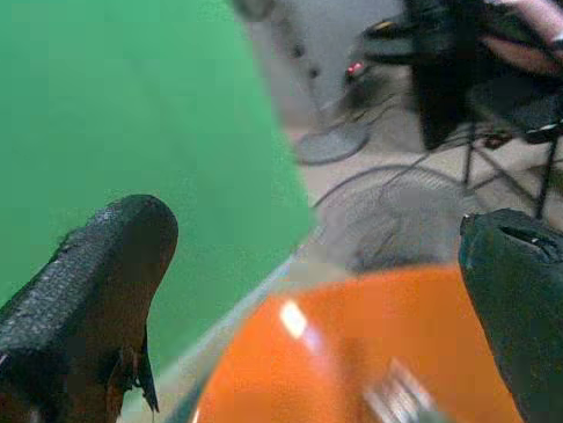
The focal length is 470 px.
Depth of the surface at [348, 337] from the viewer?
around 253 millimetres
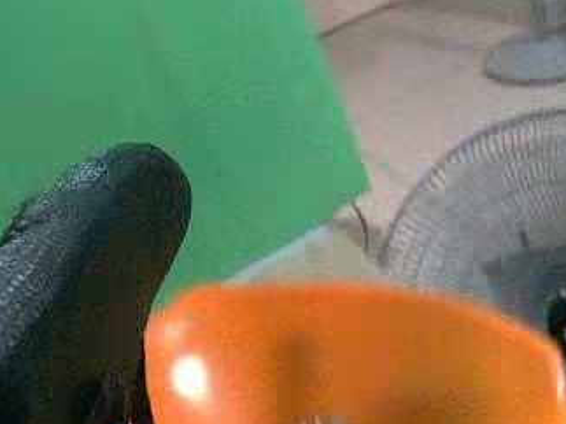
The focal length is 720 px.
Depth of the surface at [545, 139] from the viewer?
around 733 millimetres
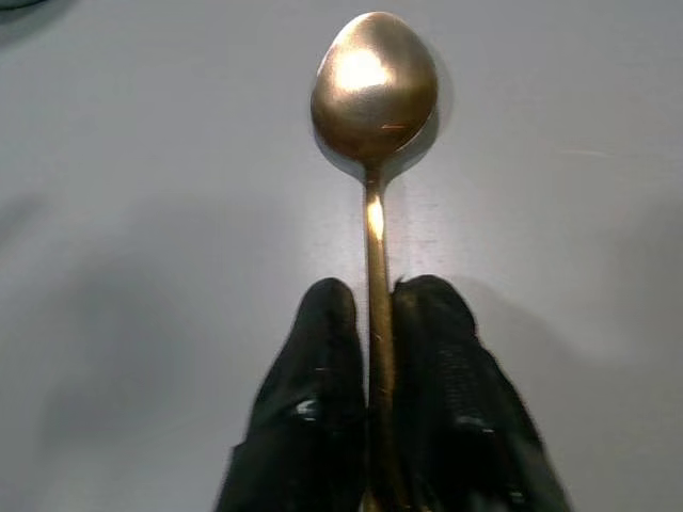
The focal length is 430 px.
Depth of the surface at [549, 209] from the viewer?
around 110 millimetres
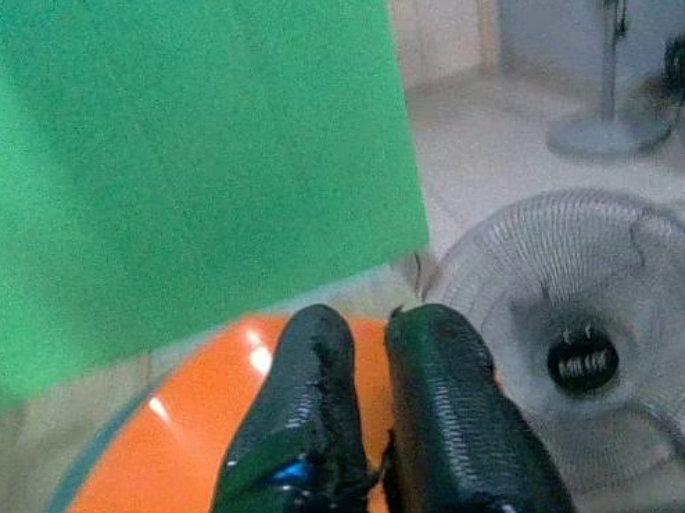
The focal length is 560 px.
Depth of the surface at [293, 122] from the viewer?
around 351 millimetres
